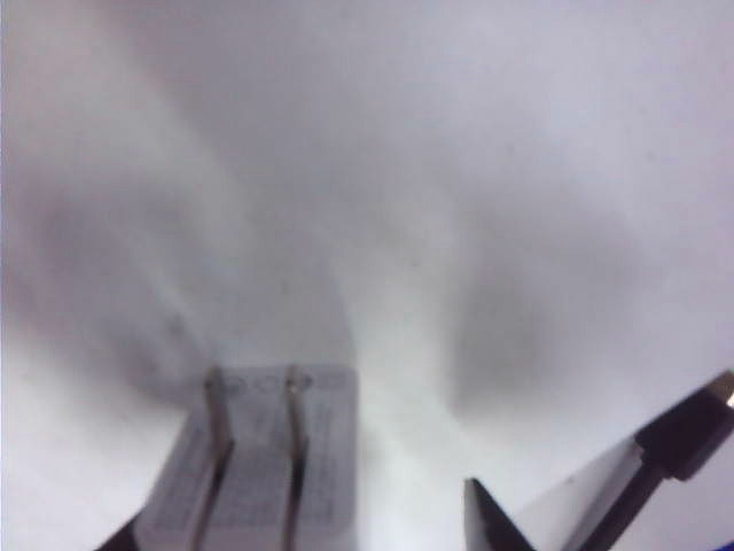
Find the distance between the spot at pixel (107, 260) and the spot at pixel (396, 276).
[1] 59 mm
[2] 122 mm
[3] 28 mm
1
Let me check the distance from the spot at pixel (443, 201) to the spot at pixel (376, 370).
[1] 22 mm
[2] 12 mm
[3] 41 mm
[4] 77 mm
3
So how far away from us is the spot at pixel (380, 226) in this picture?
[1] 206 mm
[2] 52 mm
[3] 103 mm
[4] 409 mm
3
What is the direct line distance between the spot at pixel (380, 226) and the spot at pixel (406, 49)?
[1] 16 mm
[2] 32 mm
2
